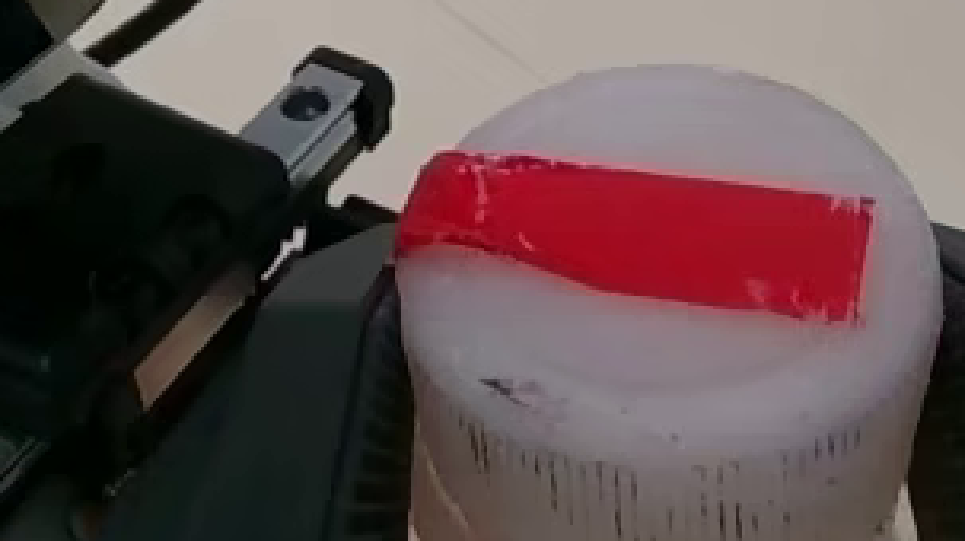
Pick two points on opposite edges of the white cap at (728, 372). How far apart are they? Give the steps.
Physical size ≈ 3.3 cm
Opposite edges: (419, 393), (930, 359)
Size in the image = √((930 - 419)² + (393 - 359)²) = 512 px
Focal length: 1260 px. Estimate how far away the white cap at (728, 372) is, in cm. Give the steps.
Depth = focal length · physical size / size in the image = 1260 · 3.3 / 512 = 8.1 cm
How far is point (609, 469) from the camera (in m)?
0.077
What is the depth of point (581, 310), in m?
0.084
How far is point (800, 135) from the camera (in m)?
0.092
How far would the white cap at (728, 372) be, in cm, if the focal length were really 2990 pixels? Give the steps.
Depth = focal length · physical size / size in the image = 2990 · 3.3 / 512 = 19.3 cm
